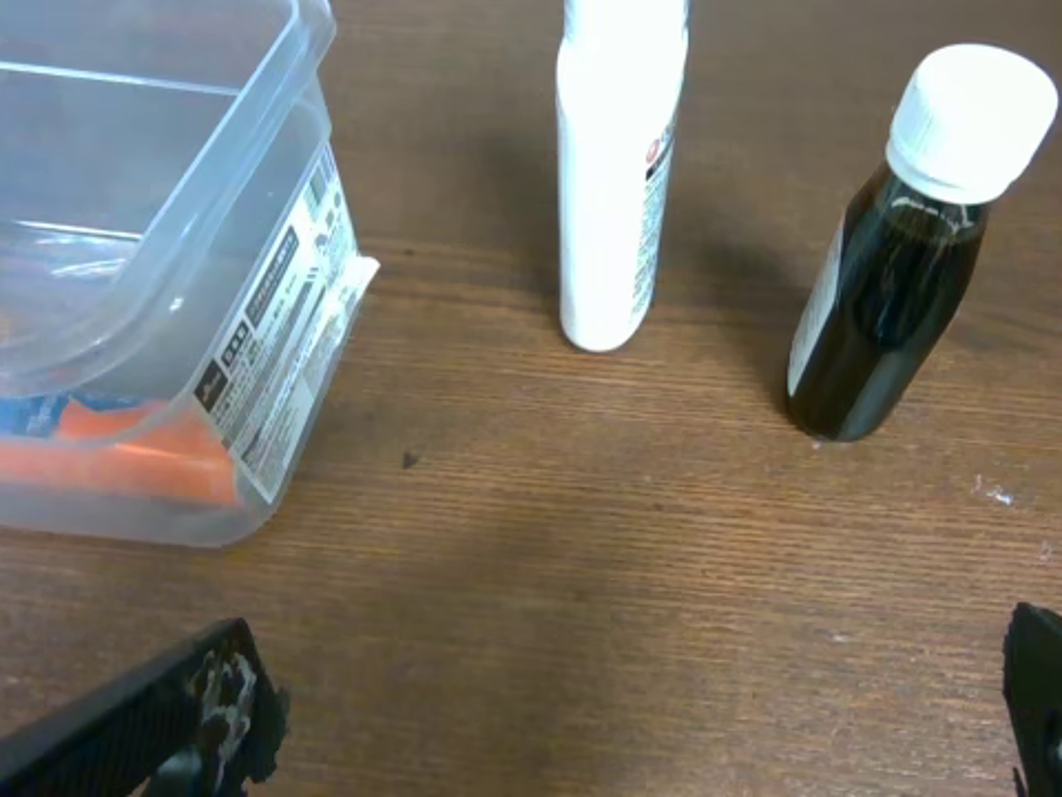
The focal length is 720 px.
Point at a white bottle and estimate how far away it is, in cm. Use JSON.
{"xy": [638, 74], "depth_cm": 16.8}
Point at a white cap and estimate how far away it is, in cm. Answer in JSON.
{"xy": [976, 109], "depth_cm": 14.9}
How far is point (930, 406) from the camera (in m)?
0.24
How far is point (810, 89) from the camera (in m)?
0.34
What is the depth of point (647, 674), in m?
0.19
